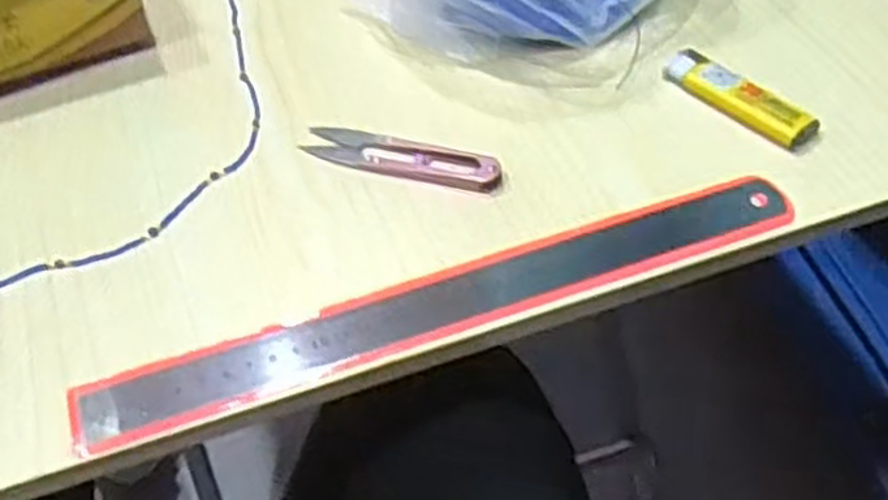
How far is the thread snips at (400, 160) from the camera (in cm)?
47.1
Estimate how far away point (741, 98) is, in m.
0.479
